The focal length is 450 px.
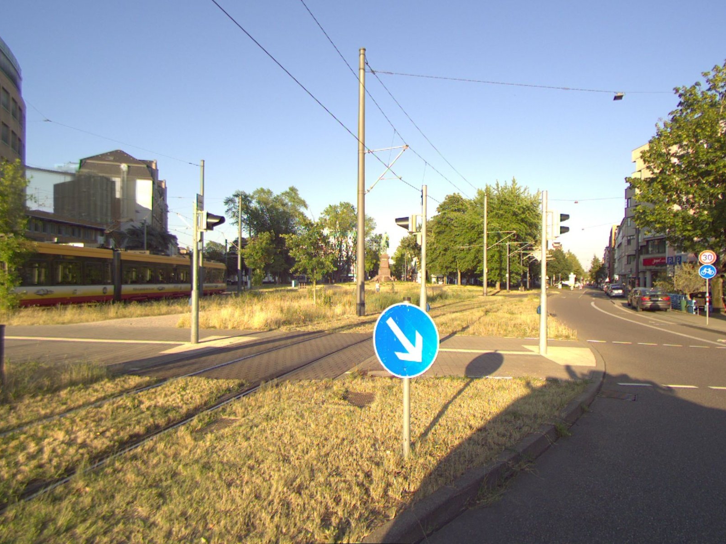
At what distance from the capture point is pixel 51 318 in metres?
14.3

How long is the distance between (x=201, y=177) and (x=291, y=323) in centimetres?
2838

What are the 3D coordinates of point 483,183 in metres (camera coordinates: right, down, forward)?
(17.80, -12.47, 65.80)

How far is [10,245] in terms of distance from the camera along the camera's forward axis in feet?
54.3

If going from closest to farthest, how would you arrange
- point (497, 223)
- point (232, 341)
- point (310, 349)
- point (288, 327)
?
1. point (310, 349)
2. point (232, 341)
3. point (288, 327)
4. point (497, 223)

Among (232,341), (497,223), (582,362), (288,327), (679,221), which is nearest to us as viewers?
(582,362)

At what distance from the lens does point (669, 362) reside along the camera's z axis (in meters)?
8.90

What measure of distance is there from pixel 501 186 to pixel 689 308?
42.5m

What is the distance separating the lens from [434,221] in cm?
7933

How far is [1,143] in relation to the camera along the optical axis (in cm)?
4728

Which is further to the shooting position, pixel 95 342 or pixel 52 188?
pixel 52 188

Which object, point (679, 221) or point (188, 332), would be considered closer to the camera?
point (188, 332)

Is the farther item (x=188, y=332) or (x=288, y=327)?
(x=288, y=327)

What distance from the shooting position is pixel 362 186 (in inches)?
780

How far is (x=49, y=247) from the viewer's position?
2235cm

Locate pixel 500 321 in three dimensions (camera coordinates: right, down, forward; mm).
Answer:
(4821, 1678, 15650)

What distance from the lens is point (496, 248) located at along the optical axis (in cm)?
6728

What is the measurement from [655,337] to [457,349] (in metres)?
7.56

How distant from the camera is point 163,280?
33807 millimetres

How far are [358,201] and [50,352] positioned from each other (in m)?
13.4

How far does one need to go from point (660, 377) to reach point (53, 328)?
44.9 feet

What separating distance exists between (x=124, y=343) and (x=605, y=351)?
10628 millimetres

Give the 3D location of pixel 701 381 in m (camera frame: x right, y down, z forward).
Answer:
(5.43, 1.69, 7.14)
